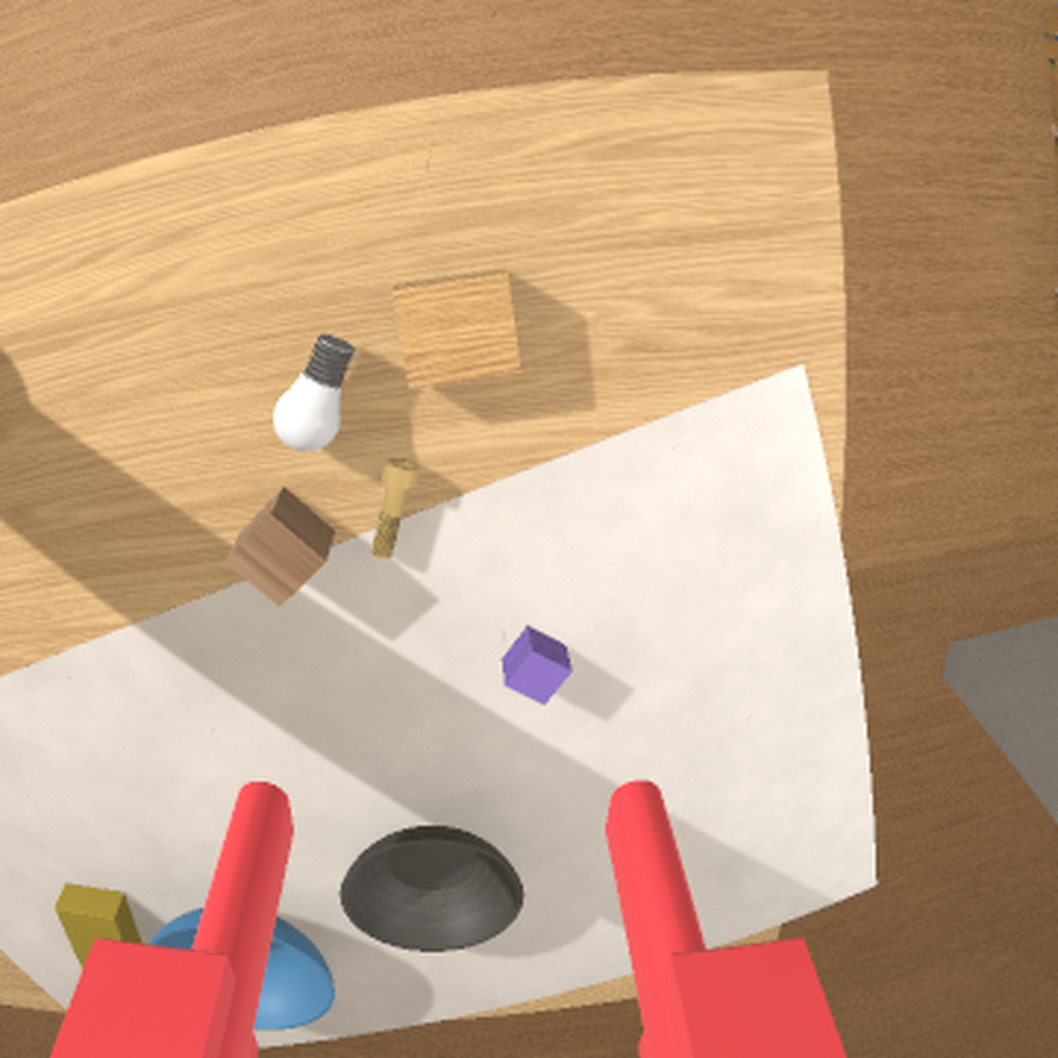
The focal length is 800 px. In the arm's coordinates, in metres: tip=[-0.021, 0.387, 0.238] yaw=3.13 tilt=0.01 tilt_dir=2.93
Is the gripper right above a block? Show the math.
Block: at (456, 327)
Going straight down, the gripper lands at: (444, 424)
Gap right in the image ~ 0.005 m
Gap up in the image ~ 0.047 m
Image right, in the arm's axes = (cos(yaw), sin(yaw)) = (cos(3.13), sin(3.13)) = (-1.000, 0.012)
Image up, in the arm's axes = (-sin(yaw), cos(yaw)) = (-0.012, -1.000)
Move = gap right * image right + gap up * image up = 0.005 * (-1.000, 0.012) + 0.047 * (-0.012, -1.000) = (-0.006, -0.047) m
New position = tip + move = (-0.021, 0.387) + (-0.006, -0.047) = (-0.027, 0.340) m
Distance to move = sqrt((-0.006)**2 + (-0.047)**2) = 0.047 m
Lined up (within 0.02 m)? 0.047 >= 0.02, so no
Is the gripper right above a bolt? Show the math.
Bolt: at (392, 504)
Going straight down, the gripper lands at: (444, 424)
Gap right in the image ~ -0.023 m
Gap up in the image ~ -0.031 m
Image right, in the arm's axes = (cos(yaw), sin(yaw)) = (cos(3.13), sin(3.13)) = (-1.000, 0.012)
Image up, in the arm's axes = (-sin(yaw), cos(yaw)) = (-0.012, -1.000)
Move = gap right * image right + gap up * image up = -0.023 * (-1.000, 0.012) + (-0.031) * (-0.012, -1.000) = (0.023, 0.031) m
New position = tip + move = (-0.021, 0.387) + (0.023, 0.031) = (0.002, 0.418) m
Distance to move = sqrt(0.023**2 + 0.031**2) = 0.039 m
Lined up (within 0.02 m)? 0.039 >= 0.02, so no
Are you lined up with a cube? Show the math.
Cube: at (280, 548)
Going straight down, the gripper lands at: (444, 424)
Gap right in the image ~ -0.070 m
Gap up in the image ~ -0.043 m
Image right, in the arm's axes = (cos(yaw), sin(yaw)) = (cos(3.13), sin(3.13)) = (-1.000, 0.012)
Image up, in the arm's axes = (-sin(yaw), cos(yaw)) = (-0.012, -1.000)
Move = gap right * image right + gap up * image up = -0.070 * (-1.000, 0.012) + (-0.043) * (-0.012, -1.000) = (0.071, 0.042) m
New position = tip + move = (-0.021, 0.387) + (0.071, 0.042) = (0.050, 0.429) m
Distance to move = sqrt(0.071**2 + 0.042**2) = 0.082 m
Lined up (within 0.02 m)? 0.082 >= 0.02, so no
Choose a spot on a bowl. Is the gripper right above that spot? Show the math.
Bowl: at (433, 889)
Going straight down, the gripper lands at: (444, 424)
Gap right in the image ~ -0.008 m
Gap up in the image ~ -0.291 m
Image right, in the arm's axes = (cos(yaw), sin(yaw)) = (cos(3.13), sin(3.13)) = (-1.000, 0.012)
Image up, in the arm's axes = (-sin(yaw), cos(yaw)) = (-0.012, -1.000)
Move = gap right * image right + gap up * image up = -0.008 * (-1.000, 0.012) + (-0.291) * (-0.012, -1.000) = (0.011, 0.291) m
New position = tip + move = (-0.021, 0.387) + (0.011, 0.291) = (-0.010, 0.678) m
Distance to move = sqrt(0.011**2 + 0.291**2) = 0.291 m
Lined up (within 0.02 m)? 0.291 >= 0.02, so no
